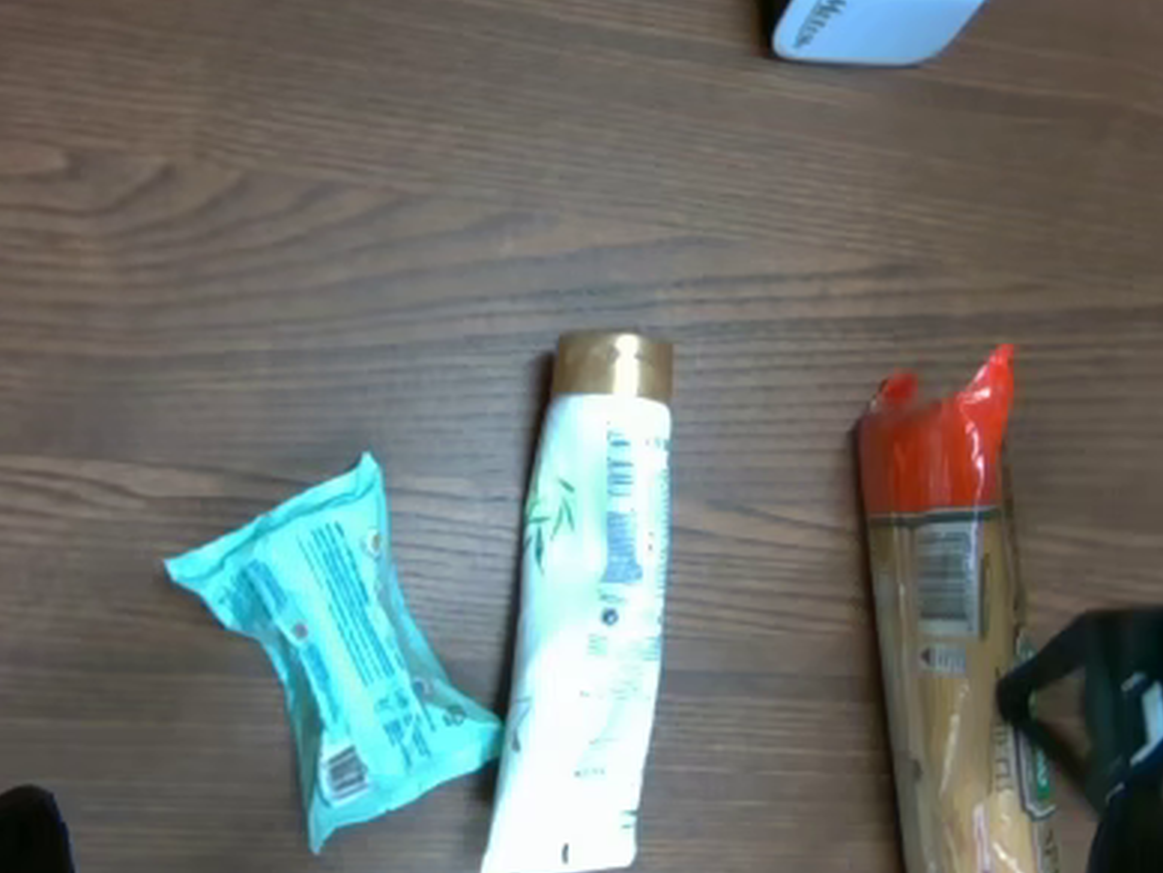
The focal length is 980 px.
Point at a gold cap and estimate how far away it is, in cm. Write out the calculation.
Location: (608, 363)
Endpoints: (554, 362), (670, 369)
Apparent size = √((670 − 554)² + (369 − 362)²) = 116 px
Real size ≈ 4.6 cm
Distance from the camera = focal length × real size ÷ apparent size = 980 × 4.6 ÷ 116 = 38.9 cm
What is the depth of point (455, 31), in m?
0.418
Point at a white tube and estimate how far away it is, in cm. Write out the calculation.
Location: (596, 542)
Endpoints: (521, 603), (663, 620)
Apparent size = √((663 − 521)² + (620 − 603)²) = 143 px
Real size ≈ 5.5 cm
Distance from the camera = focal length × real size ÷ apparent size = 980 × 5.5 ÷ 143 = 37.7 cm
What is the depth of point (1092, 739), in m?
0.292
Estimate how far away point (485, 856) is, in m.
0.362
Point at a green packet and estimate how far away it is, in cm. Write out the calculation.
Location: (297, 578)
Endpoints: (269, 511), (417, 795)
Apparent size = √((417 − 269)² + (795 − 511)²) = 320 px
Real size ≈ 11.9 cm
Distance from the camera = focal length × real size ÷ apparent size = 980 × 11.9 ÷ 320 = 36.4 cm
